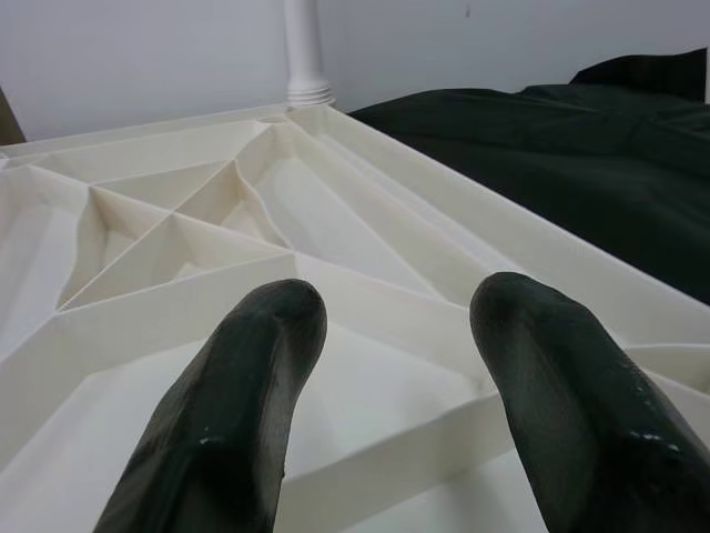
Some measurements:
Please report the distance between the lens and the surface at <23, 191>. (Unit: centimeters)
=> 35.8 cm
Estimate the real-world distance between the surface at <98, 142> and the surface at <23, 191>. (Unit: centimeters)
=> 10.3 cm
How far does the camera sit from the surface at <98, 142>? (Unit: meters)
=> 0.440 m
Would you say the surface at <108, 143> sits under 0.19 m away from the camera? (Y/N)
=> N
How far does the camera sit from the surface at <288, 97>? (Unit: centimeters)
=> 51.0 cm
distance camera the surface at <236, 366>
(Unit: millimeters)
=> 64 mm
